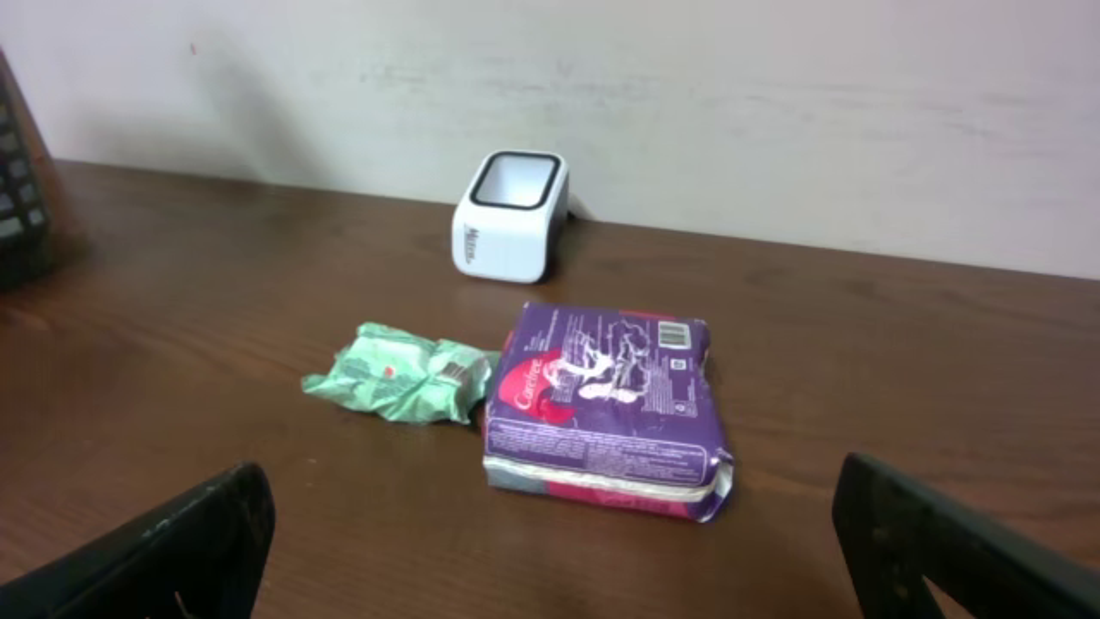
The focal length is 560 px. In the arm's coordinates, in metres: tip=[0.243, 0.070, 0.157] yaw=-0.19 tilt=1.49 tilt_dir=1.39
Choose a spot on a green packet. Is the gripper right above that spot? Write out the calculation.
Green packet: pixel (403, 377)
Where the gripper would land: below the picture
Offset right in the picture ≈ -0.091 m
Offset up in the picture ≈ 0.210 m
Picture right, in the arm's axes = (cos(yaw), sin(yaw)) = (cos(-0.19), sin(-0.19)) = (0.982, -0.189)
Picture up, in the arm's axes = (-sin(yaw), cos(yaw)) = (0.189, 0.982)
Move = offset right × picture right + offset up × picture up = -0.091 × (0.982, -0.189) + 0.210 × (0.189, 0.982) = (-0.050, 0.223) m
New position = tip + move = (0.243, 0.070) + (-0.050, 0.223) = (0.193, 0.293) m
Distance to move = √((-0.050)² + 0.223²) = 0.229 m
Lined up (within 0.02 m)? 0.229 ≥ 0.02, so no
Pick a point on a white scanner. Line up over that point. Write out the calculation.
White scanner: pixel (513, 207)
Where the gripper would land: below the picture
Offset right in the picture ≈ -0.034 m
Offset up in the picture ≈ 0.403 m
Picture right, in the arm's axes = (cos(yaw), sin(yaw)) = (cos(-0.19), sin(-0.19)) = (0.982, -0.189)
Picture up, in the arm's axes = (-sin(yaw), cos(yaw)) = (0.189, 0.982)
Move = offset right × picture right + offset up × picture up = -0.034 × (0.982, -0.189) + 0.403 × (0.189, 0.982) = (0.043, 0.402) m
New position = tip + move = (0.243, 0.070) + (0.043, 0.402) = (0.286, 0.472) m
Distance to move = √(0.043² + 0.402²) = 0.404 m
Already lined up (within 0.02 m)? 0.404 ≥ 0.02, so no
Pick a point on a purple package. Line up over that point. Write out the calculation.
Purple package: pixel (605, 437)
Where the gripper would land: below the picture
Offset right in the picture ≈ 0.025 m
Offset up in the picture ≈ 0.139 m
Picture right, in the arm's axes = (cos(yaw), sin(yaw)) = (cos(-0.19), sin(-0.19)) = (0.982, -0.189)
Picture up, in the arm's axes = (-sin(yaw), cos(yaw)) = (0.189, 0.982)
Move = offset right × picture right + offset up × picture up = 0.025 × (0.982, -0.189) + 0.139 × (0.189, 0.982) = (0.051, 0.132) m
New position = tip + move = (0.243, 0.070) + (0.051, 0.132) = (0.294, 0.202) m
Distance to move = √(0.051² + 0.132²) = 0.142 m
Already lined up (within 0.02 m)? 0.142 ≥ 0.02, so no
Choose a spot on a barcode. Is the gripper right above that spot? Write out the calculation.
Barcode: pixel (674, 332)
Where the gripper would land: below the picture
Offset right in the picture ≈ 0.073 m
Offset up in the picture ≈ 0.222 m
Picture right, in the arm's axes = (cos(yaw), sin(yaw)) = (cos(-0.19), sin(-0.19)) = (0.982, -0.189)
Picture up, in the arm's axes = (-sin(yaw), cos(yaw)) = (0.189, 0.982)
Move = offset right × picture right + offset up × picture up = 0.073 × (0.982, -0.189) + 0.222 × (0.189, 0.982) = (0.114, 0.204) m
New position = tip + move = (0.243, 0.070) + (0.114, 0.204) = (0.357, 0.274) m
Distance to move = √(0.114² + 0.204²) = 0.234 m
Lined up (within 0.02 m)? 0.234 ≥ 0.02, so no
